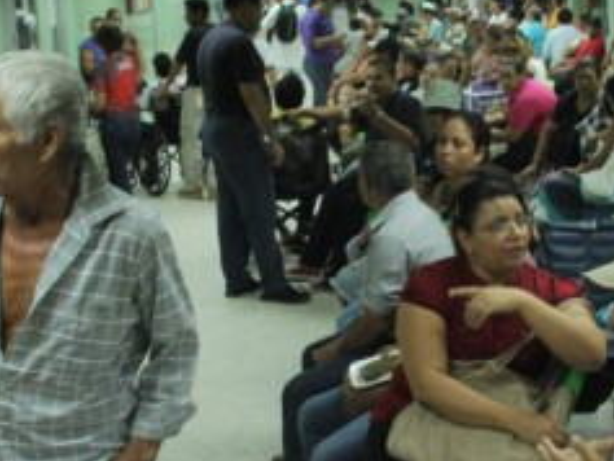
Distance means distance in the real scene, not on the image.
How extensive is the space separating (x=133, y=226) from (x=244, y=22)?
4.64 m

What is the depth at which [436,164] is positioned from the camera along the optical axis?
4.98 m

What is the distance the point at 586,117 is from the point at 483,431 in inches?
187

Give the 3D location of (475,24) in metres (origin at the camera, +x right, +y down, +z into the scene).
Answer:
(2.07, -2.53, 14.93)

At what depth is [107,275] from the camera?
2.08m

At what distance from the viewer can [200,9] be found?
9866mm

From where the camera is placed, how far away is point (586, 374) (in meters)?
2.76

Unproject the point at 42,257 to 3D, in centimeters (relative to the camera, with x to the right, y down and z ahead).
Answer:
(-46, 5, 213)

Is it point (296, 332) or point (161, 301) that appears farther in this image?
point (296, 332)

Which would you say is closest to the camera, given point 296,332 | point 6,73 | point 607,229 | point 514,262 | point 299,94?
point 6,73

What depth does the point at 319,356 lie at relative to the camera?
3.80 m

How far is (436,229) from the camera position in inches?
141

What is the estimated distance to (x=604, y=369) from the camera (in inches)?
111

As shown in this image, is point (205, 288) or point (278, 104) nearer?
point (205, 288)

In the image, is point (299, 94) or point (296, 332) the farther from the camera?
point (299, 94)

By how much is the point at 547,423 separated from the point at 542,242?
2.68 meters

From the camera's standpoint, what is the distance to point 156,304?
84.1 inches

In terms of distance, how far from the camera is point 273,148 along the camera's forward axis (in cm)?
691

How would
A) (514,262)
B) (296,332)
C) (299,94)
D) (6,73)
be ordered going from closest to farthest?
1. (6,73)
2. (514,262)
3. (296,332)
4. (299,94)

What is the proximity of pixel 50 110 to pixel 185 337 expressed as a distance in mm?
460

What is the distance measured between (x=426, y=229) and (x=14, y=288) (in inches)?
65.3

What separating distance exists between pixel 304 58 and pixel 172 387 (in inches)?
485

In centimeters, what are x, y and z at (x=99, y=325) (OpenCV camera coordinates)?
(-35, 16, 208)
